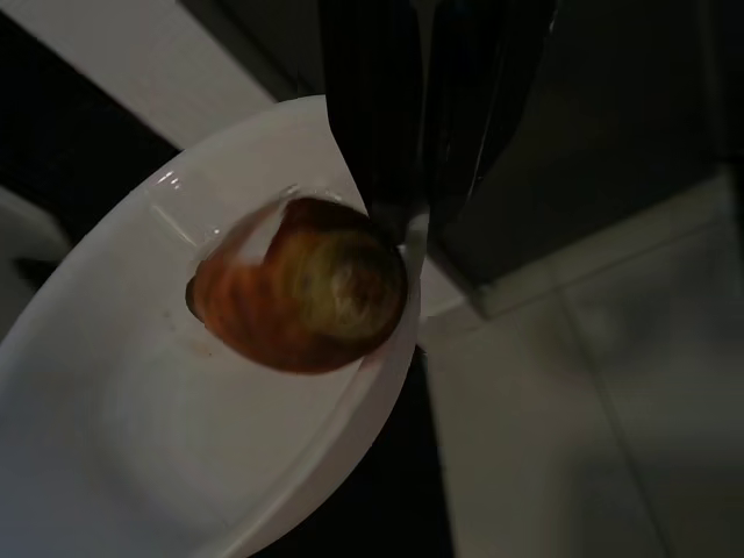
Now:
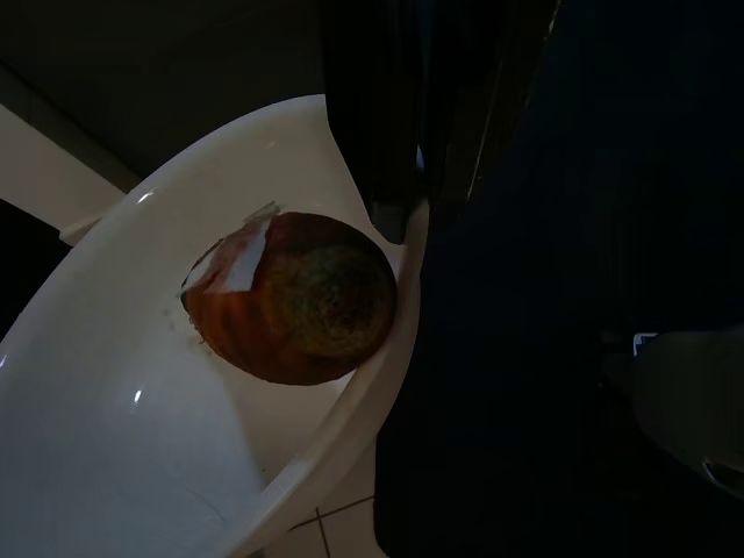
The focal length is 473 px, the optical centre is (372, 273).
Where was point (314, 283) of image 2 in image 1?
moved
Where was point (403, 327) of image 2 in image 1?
on the gripper
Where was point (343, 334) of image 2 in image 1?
moved
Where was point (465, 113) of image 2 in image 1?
on the gripper
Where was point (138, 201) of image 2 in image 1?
moved
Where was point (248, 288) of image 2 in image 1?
moved
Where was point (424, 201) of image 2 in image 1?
on the gripper
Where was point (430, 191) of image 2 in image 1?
on the gripper
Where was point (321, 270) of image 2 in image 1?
moved
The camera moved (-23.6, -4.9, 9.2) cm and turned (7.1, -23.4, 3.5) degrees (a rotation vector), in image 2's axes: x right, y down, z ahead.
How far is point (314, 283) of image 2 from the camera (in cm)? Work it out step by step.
In image 1: it moved, so can't triangulate
Depth by eye ~ 9.8 cm
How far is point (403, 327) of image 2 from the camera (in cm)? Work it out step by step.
In image 1: it moves with the camera, so can't triangulate
Depth by eye ~ 10.5 cm
